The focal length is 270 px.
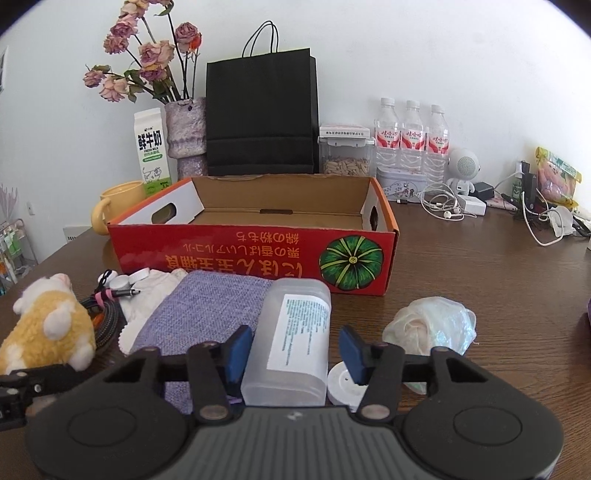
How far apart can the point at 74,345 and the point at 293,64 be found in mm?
583

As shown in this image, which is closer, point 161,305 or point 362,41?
point 161,305

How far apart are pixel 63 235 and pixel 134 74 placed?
974mm

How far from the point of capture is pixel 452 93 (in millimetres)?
492

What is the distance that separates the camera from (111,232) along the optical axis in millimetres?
277

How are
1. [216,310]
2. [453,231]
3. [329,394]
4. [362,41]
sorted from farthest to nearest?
[362,41], [453,231], [216,310], [329,394]

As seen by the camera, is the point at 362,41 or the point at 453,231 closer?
the point at 453,231

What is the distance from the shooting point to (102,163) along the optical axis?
30.30 inches

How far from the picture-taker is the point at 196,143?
1.900 feet

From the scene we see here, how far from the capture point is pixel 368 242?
0.234 m

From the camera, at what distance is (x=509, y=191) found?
0.552m

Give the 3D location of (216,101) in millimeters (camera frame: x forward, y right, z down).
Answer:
(525, -181, -375)

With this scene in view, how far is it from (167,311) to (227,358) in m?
0.130

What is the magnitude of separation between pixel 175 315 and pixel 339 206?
33.6cm

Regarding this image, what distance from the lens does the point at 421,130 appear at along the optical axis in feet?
1.726

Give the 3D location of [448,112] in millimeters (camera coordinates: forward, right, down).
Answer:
(520, 375, -381)

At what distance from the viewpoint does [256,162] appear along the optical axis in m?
0.579
